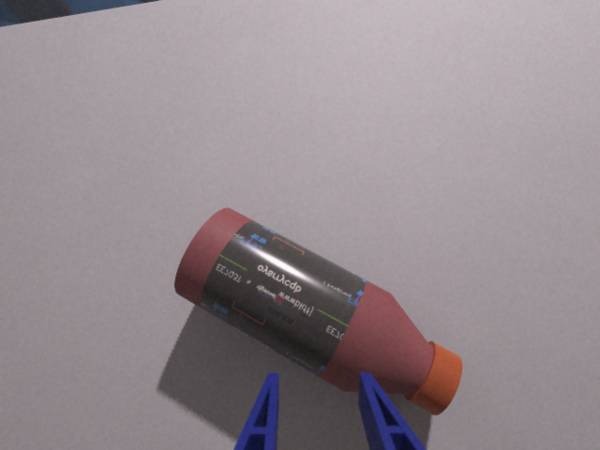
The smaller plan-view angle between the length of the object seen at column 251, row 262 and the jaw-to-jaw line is 29 deg.
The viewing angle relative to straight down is 15 deg.
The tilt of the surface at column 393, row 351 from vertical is 64 deg.
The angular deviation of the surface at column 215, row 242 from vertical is 79 deg.
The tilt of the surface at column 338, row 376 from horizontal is 51 deg.
